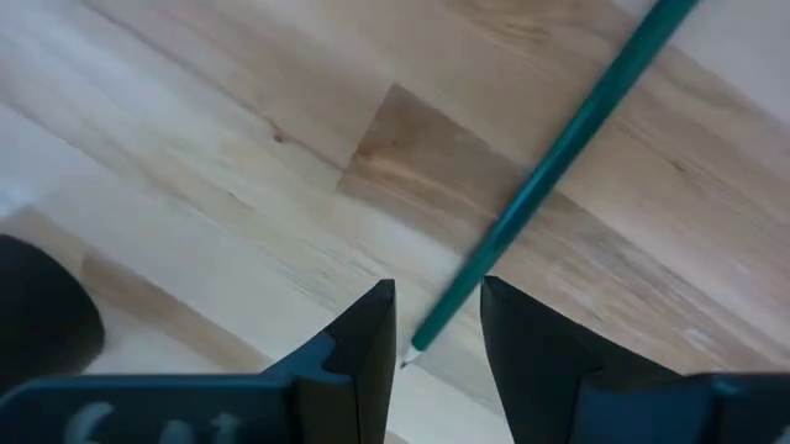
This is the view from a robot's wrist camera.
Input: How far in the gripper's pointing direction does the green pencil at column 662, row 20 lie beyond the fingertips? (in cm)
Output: 1.3 centimetres
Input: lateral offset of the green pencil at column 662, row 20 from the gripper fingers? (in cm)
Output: right 5.5 centimetres
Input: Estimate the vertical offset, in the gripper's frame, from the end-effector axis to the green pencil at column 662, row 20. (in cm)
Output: up 7.0 centimetres
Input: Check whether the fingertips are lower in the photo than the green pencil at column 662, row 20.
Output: yes
